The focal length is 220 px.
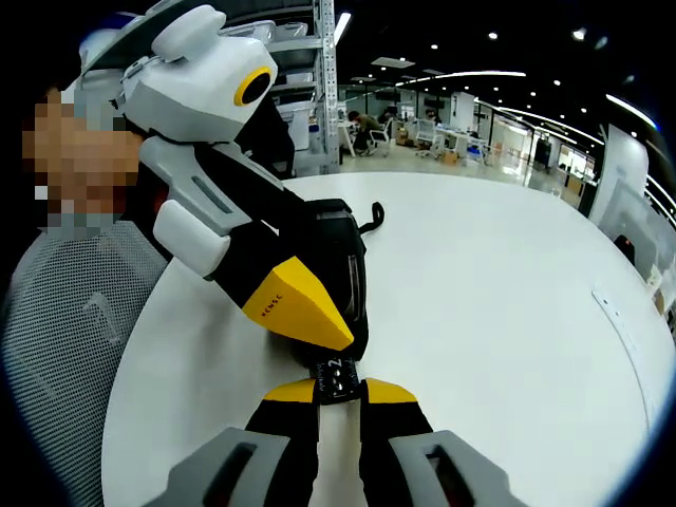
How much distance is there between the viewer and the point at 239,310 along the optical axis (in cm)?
18.1

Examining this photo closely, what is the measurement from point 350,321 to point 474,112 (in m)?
6.313

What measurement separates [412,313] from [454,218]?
8.28 inches

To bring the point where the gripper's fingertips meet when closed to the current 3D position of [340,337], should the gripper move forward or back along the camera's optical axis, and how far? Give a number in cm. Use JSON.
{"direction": "back", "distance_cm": 2.9}

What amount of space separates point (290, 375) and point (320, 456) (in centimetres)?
5.9

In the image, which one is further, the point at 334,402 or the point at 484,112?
the point at 484,112

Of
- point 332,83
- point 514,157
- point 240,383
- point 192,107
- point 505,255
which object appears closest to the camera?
point 192,107

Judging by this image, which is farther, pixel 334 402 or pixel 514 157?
pixel 514 157

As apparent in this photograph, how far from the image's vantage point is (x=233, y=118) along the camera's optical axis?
3.64 inches

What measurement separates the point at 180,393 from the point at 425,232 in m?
0.306

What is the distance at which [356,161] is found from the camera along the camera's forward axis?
11.452 ft

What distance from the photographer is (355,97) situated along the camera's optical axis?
4.427 meters

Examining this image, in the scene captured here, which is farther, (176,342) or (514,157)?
(514,157)

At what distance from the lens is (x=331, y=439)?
0.101 metres

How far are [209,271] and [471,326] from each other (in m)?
0.183

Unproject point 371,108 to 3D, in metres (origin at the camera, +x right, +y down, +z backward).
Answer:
(0.766, -3.984, -4.494)

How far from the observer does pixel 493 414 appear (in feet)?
0.323

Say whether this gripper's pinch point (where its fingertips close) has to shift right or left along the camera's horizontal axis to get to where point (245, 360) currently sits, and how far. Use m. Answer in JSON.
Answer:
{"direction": "left", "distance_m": 0.073}

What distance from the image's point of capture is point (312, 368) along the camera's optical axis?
13.1 cm

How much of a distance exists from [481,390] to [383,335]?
0.085 metres

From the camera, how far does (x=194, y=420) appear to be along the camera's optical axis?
0.328 ft

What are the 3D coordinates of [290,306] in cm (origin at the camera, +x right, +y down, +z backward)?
(-2.0, 1.5, -8.6)

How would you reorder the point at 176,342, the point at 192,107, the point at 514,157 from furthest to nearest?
the point at 514,157, the point at 176,342, the point at 192,107

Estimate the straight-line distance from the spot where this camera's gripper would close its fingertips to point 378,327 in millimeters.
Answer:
48

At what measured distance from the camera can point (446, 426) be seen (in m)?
0.100

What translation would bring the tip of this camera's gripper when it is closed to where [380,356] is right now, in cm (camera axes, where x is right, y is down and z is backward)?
(2.4, -0.1, -1.9)

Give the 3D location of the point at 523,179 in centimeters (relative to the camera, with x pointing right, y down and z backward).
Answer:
(379.2, -185.5, -320.2)
